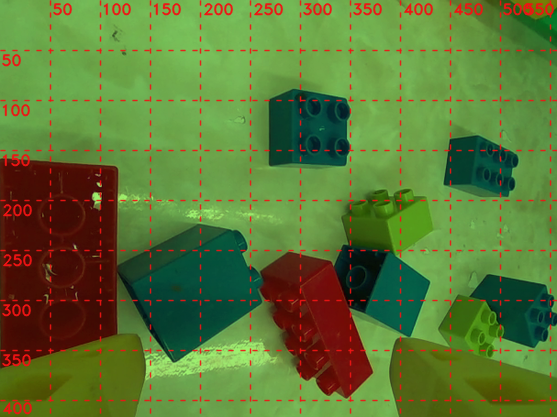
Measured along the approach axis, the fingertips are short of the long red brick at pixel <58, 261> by 2.3 cm.
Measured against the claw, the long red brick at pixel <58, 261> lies left.
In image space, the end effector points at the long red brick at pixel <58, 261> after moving up.
